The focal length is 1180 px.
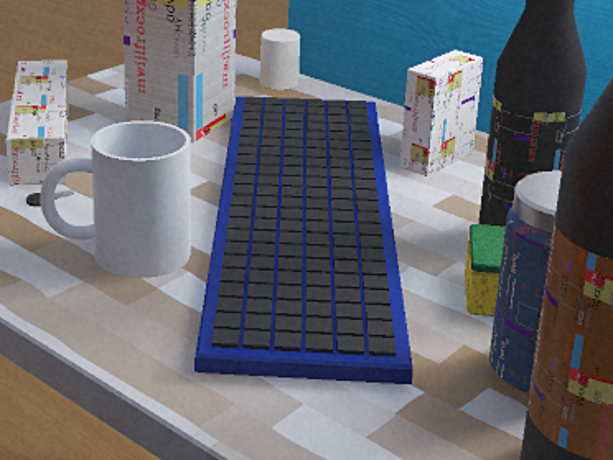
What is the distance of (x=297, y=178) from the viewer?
0.934 m

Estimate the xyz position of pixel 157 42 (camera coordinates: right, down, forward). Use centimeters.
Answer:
(-12.8, -16.2, 100.4)

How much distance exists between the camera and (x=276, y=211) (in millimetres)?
881

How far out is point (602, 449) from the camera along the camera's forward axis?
0.602m

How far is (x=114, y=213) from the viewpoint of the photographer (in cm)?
79.8

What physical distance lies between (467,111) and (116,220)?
346 millimetres

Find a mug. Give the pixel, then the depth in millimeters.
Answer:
[132,198], 789 millimeters

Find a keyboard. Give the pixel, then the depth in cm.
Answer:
(305, 249), 83.7 cm

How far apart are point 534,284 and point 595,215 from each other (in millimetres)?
135

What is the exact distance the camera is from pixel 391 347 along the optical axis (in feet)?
2.387

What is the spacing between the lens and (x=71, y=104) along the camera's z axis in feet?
3.604

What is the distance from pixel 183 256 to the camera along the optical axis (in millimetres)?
833

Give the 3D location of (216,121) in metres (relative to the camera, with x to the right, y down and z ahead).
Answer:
(-0.081, -0.098, 1.056)

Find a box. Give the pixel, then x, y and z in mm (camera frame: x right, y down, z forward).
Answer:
(440,112), at (109, -96, 971)

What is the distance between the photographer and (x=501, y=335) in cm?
71.7
